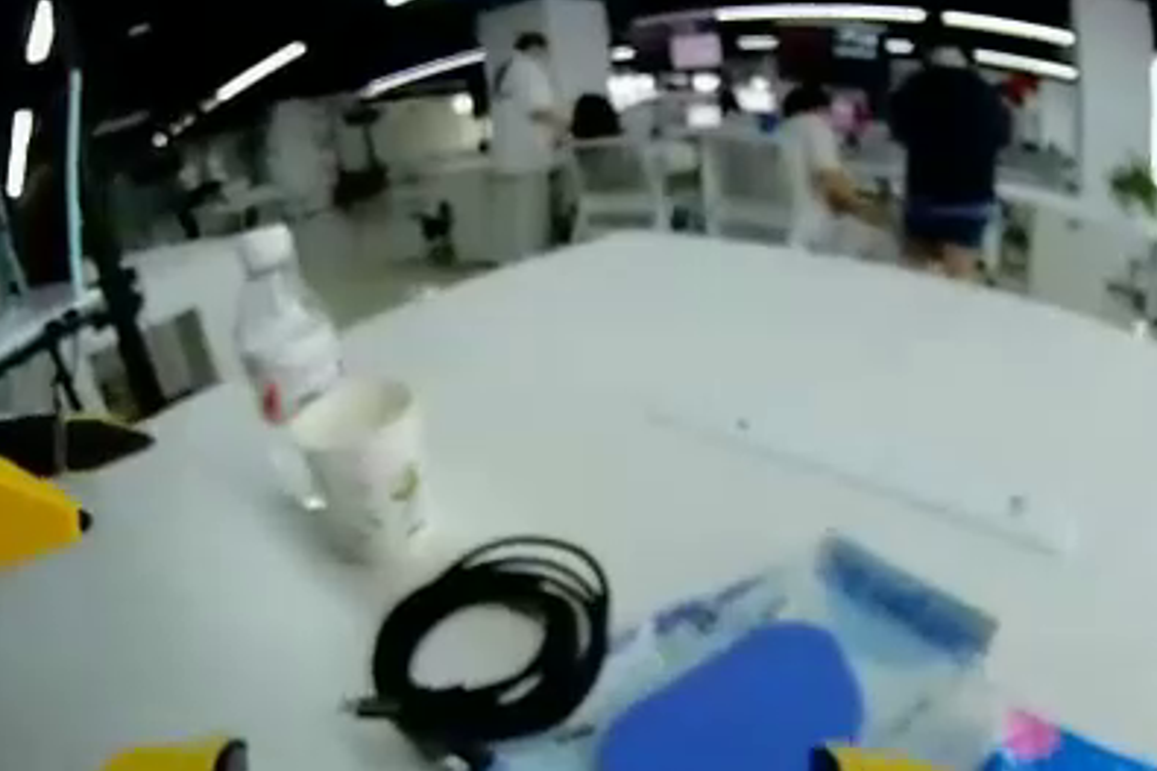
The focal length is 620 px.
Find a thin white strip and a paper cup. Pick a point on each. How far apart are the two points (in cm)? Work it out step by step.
Thin white strip: pixel (282, 57), depth ≈ 440.2 cm
Paper cup: pixel (358, 479), depth ≈ 29.5 cm
Difference across the image ≈ 433.1 cm
Depth difference = 440.2 - 29.5 = 410.7 cm
Straight-line distance = √(difference across the image² + depth difference²) = √(433.1² + 410.7²) = 596.9 cm
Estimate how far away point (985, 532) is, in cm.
27.8
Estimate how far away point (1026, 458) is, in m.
0.326
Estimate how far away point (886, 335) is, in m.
0.527
